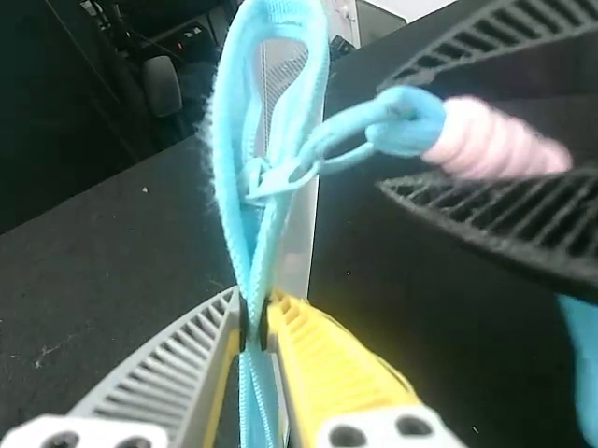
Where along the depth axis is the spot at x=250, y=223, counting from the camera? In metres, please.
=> 0.13m
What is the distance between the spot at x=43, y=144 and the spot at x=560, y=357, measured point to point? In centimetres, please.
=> 66cm
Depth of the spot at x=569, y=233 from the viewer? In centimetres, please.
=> 8cm
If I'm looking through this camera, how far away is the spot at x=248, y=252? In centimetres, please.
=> 14cm
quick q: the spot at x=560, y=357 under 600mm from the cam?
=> yes
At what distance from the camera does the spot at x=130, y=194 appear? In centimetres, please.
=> 46cm
